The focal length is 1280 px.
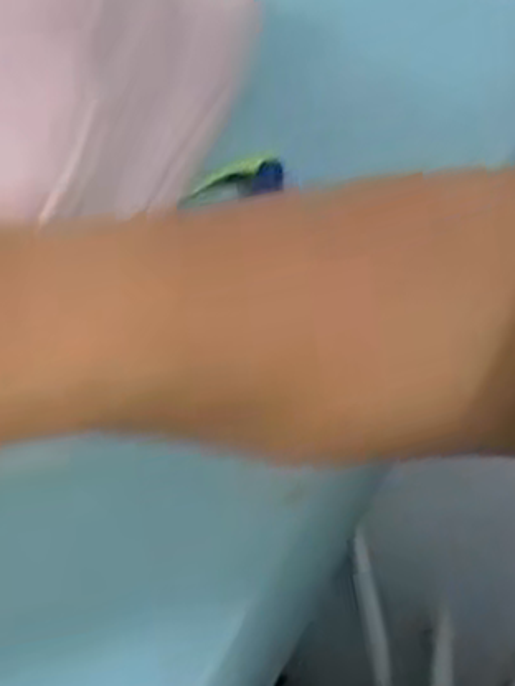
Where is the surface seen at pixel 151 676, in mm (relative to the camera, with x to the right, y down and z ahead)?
(-31, 97, 385)

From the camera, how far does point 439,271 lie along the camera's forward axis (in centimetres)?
31.3

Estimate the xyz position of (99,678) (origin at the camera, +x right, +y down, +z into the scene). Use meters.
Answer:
(-0.045, 0.096, 0.379)

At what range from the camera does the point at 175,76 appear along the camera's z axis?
0.48 m

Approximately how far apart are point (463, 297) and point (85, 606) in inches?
5.75

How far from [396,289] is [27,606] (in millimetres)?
148

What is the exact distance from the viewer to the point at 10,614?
1.218 ft

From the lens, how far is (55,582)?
37.6 centimetres

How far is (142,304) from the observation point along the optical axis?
24.2 cm

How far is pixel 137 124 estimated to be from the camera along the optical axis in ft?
1.51

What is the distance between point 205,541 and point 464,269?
5.01 inches

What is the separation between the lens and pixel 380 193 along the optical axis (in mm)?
336

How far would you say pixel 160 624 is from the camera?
38.8 cm

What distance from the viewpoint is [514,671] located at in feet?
1.79

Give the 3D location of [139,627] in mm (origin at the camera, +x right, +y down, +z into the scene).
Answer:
(-35, 83, 386)
